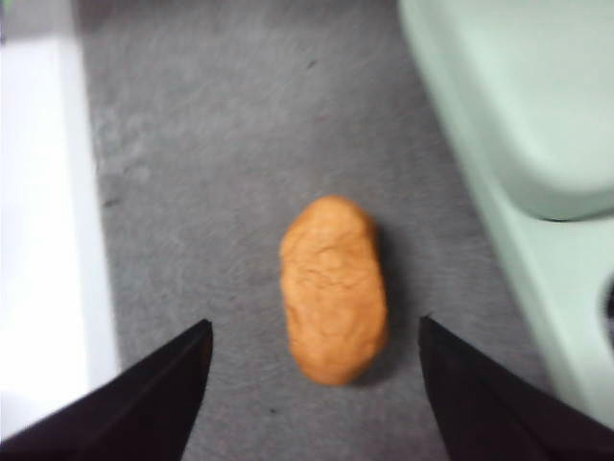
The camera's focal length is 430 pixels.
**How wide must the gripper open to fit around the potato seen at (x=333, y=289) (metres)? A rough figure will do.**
0.05 m

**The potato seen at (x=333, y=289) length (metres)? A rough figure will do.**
0.09 m

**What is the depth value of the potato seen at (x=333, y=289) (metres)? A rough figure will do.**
0.20 m

